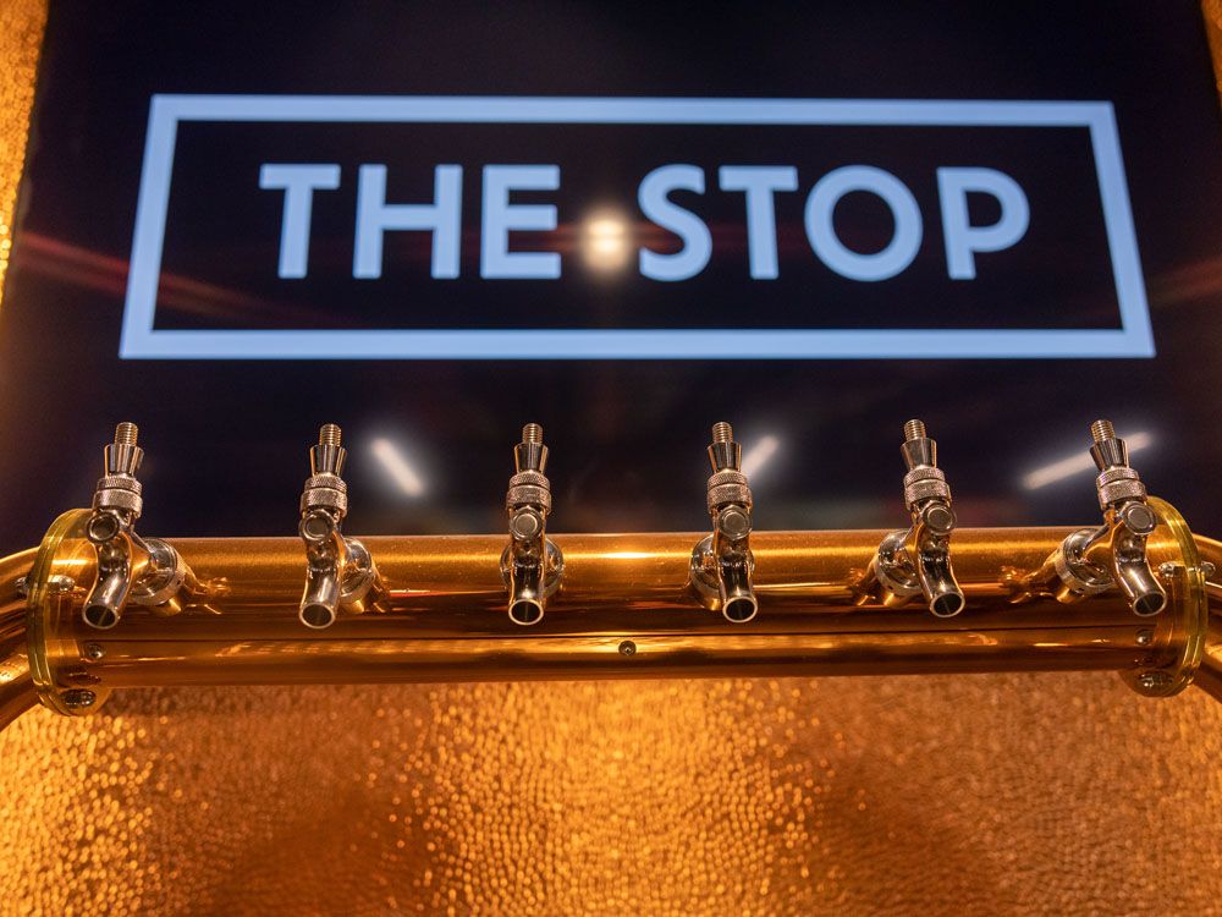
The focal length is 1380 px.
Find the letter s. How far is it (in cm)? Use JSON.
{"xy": [675, 223], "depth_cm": 116.2}
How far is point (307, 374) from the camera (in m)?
1.102
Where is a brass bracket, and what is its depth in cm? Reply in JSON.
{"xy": [62, 620], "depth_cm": 81.4}
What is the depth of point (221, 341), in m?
1.107
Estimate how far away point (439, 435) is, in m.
1.092
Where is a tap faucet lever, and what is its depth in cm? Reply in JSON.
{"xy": [329, 543], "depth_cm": 77.4}
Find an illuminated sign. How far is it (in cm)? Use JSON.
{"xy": [664, 220], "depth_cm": 116.2}
